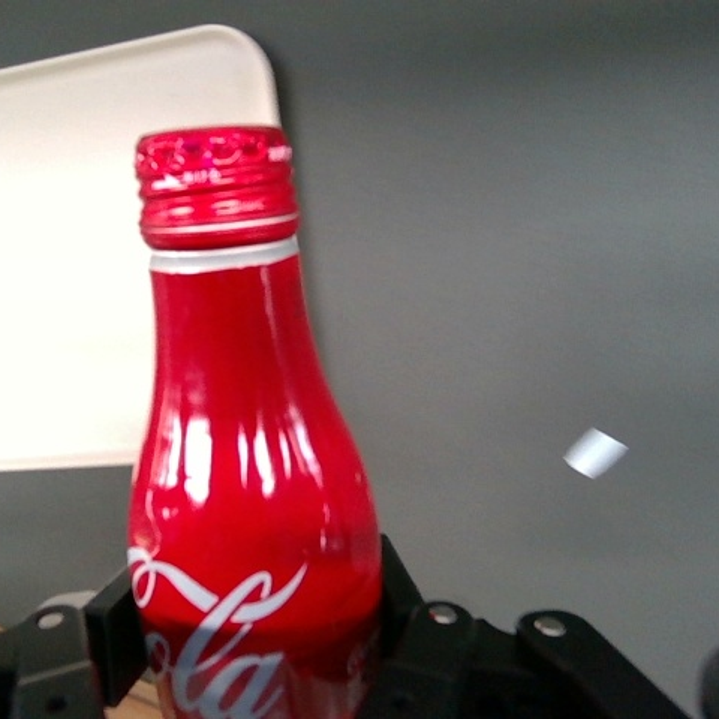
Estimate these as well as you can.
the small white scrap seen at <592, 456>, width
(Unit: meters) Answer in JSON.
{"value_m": 0.03}
